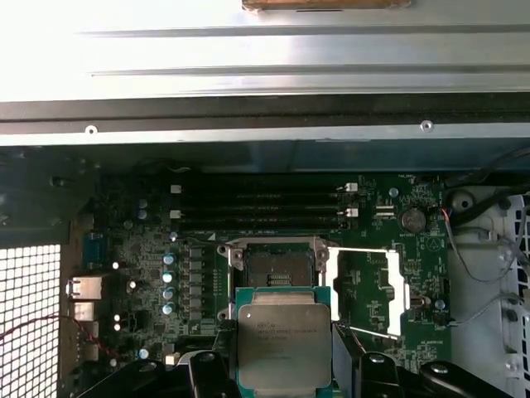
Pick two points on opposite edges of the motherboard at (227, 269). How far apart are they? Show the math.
Actual span ≈ 30.4 cm
Edges: (82, 267), (446, 273)
Span in the image = √((446 − 82)² + (273 − 267)²) = 364 px
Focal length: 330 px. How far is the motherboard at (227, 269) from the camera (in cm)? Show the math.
Distance from the camera = focal length × actual span ÷ span in the image = 330 × 30.4 ÷ 364 = 27.6 cm
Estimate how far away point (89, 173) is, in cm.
23.0
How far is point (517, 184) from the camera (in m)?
0.287
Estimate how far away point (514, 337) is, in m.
0.281
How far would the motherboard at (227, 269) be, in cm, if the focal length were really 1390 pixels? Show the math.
Distance from the camera = focal length × actual span ÷ span in the image = 1390 × 30.4 ÷ 364 = 116.1 cm
